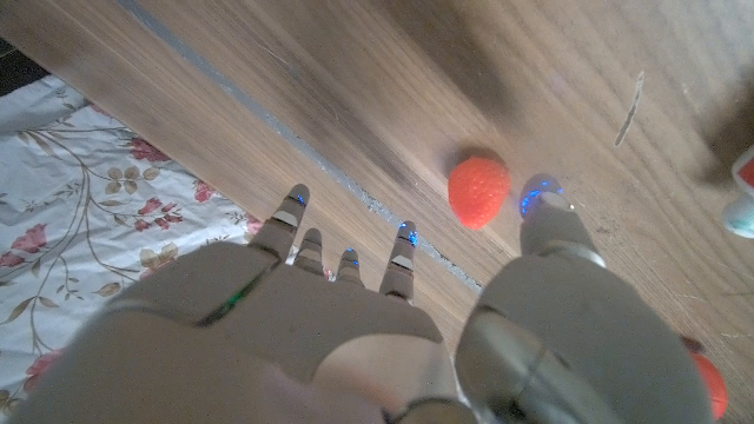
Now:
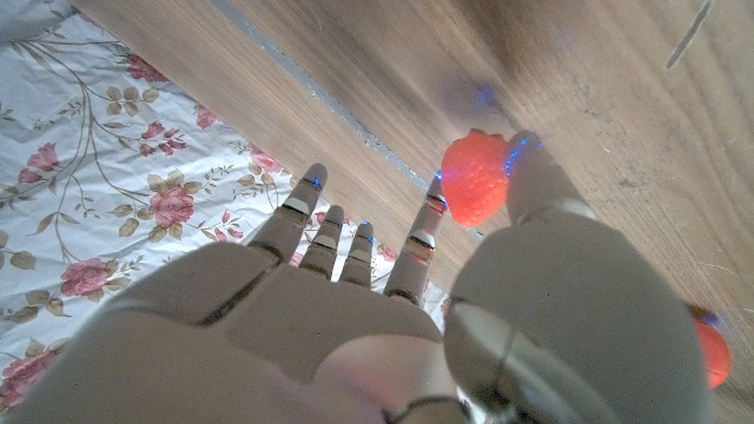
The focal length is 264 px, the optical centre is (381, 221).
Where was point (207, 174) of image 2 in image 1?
[202, 246]
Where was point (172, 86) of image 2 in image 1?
[174, 164]
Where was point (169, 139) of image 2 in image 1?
[165, 213]
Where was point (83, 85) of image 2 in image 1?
[84, 167]
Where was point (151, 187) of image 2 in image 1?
[143, 263]
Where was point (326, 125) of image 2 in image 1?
[331, 194]
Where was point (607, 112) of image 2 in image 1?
[577, 176]
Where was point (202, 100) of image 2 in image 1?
[202, 176]
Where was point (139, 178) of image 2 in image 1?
[131, 254]
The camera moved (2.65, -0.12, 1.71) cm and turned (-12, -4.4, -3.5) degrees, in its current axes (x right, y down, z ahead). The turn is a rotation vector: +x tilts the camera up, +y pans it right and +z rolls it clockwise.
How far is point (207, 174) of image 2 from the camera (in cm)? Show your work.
In image 1: (202, 246)
Lens distortion: small
Without the rotation = (202, 246) rotated by (12, 4.4, 3.5) degrees = (230, 181)
Shift in x = 230 - 207 = 23 px
Pixels from centre = 230 - 381 = -151 px
Depth = (focal length * move right - pixels from centre * move ahead) / shift = (264 * 2.65 - (-151) * 1.71) / 23 = (699.6 - (-258.21)) / 23 = 957.81 / 23 = 41.6 cm
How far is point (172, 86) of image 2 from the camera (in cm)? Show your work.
In image 1: (174, 164)
Lens distortion: small, but non-square pixels can throw off triangulation
Depth: about 41.1 cm
